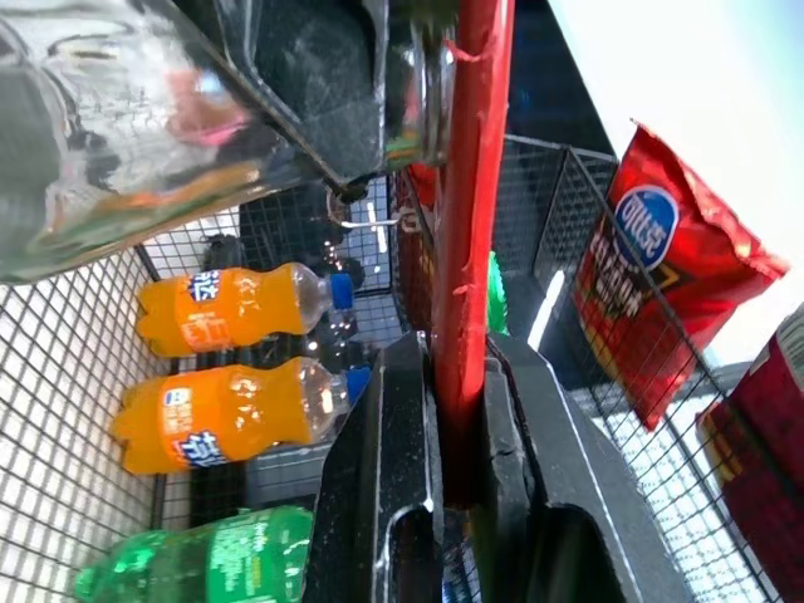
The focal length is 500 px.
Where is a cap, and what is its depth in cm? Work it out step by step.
Pixel: (339, 282)
Edges: (340, 273), (344, 308)
Apparent span = sqrt((344 - 340)**2 + (308 - 273)**2) = 35 px
Physical span ~ 2.9 cm
Distance from the camera = focal length * physical span / apparent span = 500 * 2.9 / 35 = 41.4 cm
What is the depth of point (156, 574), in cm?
24.2
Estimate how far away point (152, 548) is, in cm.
25.9
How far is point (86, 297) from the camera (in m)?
0.286
